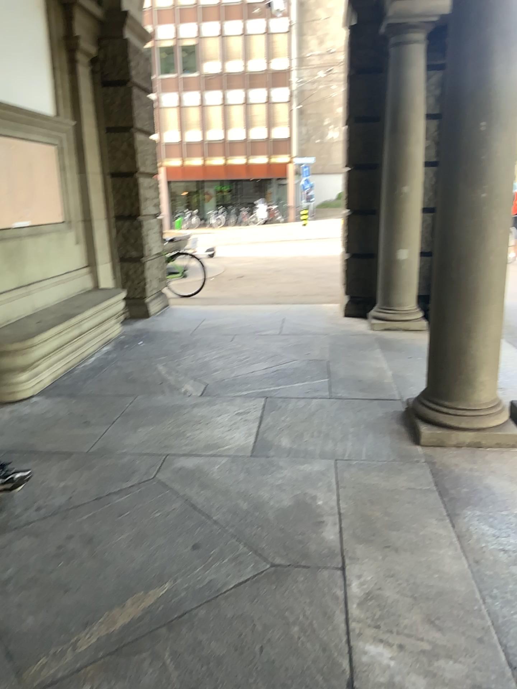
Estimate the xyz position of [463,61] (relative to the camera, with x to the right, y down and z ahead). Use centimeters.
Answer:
(112, -150, 312)

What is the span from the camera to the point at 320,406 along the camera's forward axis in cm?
405

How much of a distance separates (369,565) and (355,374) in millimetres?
2476

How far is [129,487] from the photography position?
298cm

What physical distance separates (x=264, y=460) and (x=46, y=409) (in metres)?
1.75

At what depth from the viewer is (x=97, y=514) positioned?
8.95 ft

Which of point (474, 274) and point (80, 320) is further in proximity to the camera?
point (80, 320)

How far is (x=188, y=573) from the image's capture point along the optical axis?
90.4 inches

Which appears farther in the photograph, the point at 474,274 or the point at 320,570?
the point at 474,274

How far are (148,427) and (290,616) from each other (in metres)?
1.91

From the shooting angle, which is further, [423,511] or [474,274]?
[474,274]

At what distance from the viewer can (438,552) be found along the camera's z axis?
2.40 m

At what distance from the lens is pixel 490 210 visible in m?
3.15

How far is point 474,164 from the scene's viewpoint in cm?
313

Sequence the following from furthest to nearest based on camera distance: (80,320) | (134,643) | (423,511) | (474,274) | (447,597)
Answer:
(80,320)
(474,274)
(423,511)
(447,597)
(134,643)

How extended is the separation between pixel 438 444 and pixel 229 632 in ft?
6.16

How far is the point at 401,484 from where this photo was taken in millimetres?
2971

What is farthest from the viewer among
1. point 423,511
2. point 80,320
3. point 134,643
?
point 80,320

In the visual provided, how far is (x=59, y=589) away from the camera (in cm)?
221

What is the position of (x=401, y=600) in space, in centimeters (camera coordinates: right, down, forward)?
(53, 97, 212)

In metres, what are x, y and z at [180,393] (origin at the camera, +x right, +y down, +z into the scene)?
(-0.58, 0.43, 4.36)

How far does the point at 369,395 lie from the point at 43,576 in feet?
8.62

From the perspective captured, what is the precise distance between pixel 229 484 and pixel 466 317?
165 cm
